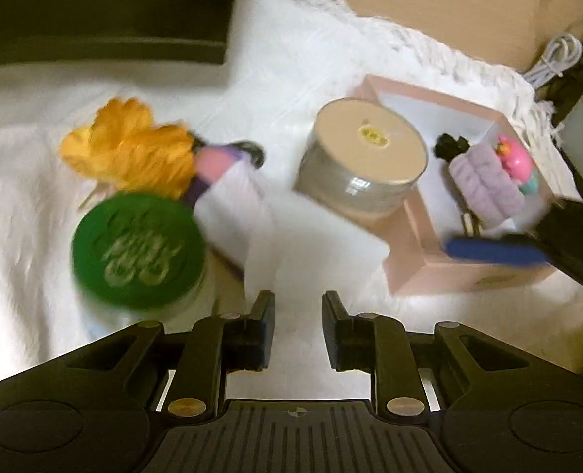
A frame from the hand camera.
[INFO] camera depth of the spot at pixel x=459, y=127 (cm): 38.7
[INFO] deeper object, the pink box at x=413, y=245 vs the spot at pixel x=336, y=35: spot at pixel x=336, y=35
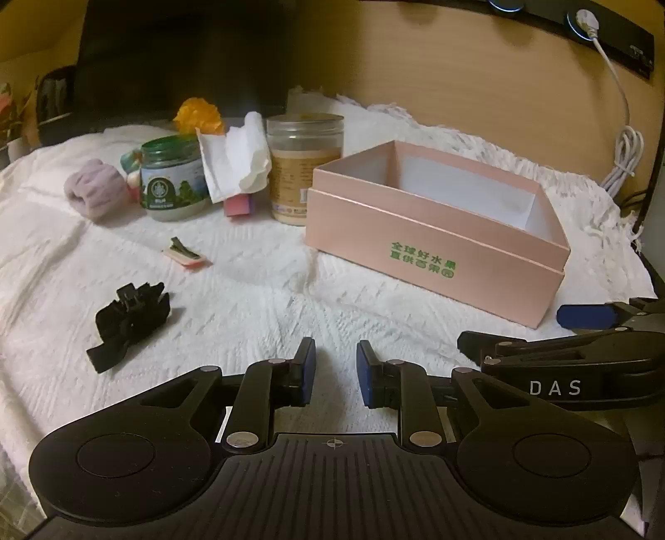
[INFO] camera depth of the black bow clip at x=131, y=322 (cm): 15.1
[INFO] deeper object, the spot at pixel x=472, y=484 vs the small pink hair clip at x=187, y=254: small pink hair clip at x=187, y=254
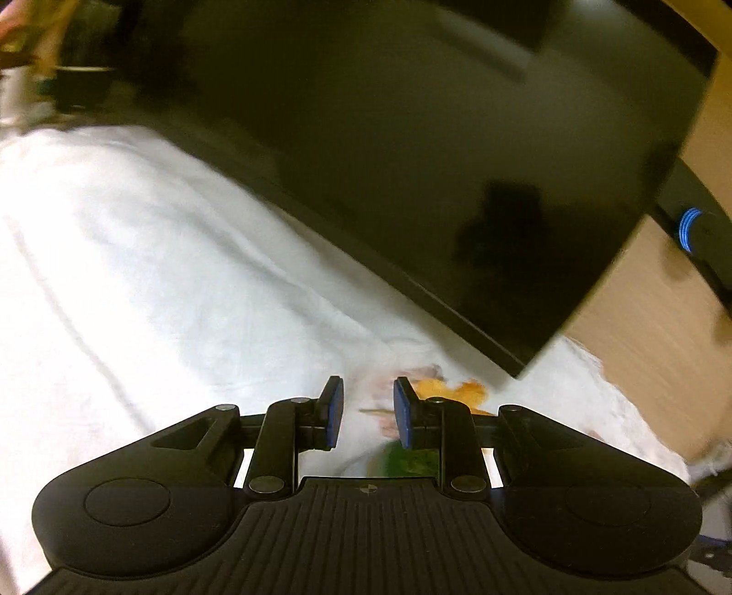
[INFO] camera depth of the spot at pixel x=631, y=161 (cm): 20.2
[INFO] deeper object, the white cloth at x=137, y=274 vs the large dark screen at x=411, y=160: large dark screen
